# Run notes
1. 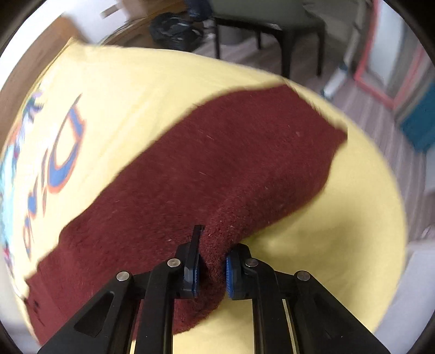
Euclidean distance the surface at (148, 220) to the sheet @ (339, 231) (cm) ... 15.3
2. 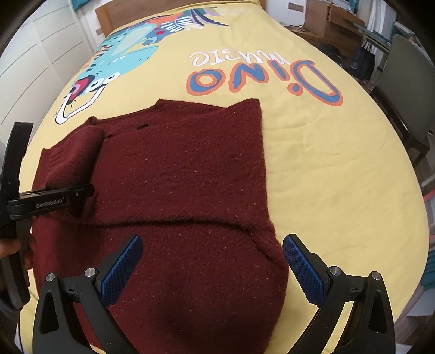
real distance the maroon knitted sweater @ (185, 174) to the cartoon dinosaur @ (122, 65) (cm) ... 58.9
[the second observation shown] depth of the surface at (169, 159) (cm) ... 20.4
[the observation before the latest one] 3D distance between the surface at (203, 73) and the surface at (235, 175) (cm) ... 14.1
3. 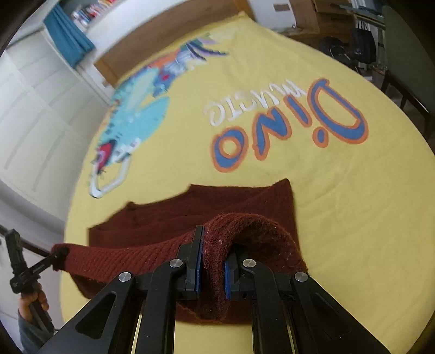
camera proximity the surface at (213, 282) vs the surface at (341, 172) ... surface at (213, 282)
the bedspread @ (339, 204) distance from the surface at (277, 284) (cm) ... 20.2
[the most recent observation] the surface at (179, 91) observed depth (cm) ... 59.4
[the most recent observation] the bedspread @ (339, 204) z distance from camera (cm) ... 19.4
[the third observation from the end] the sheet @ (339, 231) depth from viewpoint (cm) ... 10.2
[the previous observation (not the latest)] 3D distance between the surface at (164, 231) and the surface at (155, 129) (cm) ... 14.7
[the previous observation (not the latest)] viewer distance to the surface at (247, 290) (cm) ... 14.5
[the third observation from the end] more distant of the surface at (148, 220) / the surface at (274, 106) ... surface at (274, 106)
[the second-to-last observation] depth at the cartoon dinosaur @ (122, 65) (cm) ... 43.3
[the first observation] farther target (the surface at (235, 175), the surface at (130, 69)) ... surface at (130, 69)
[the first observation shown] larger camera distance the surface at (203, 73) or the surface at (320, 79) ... surface at (320, 79)
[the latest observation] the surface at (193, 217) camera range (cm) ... 27.3
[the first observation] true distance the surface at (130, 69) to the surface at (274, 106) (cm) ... 25.4
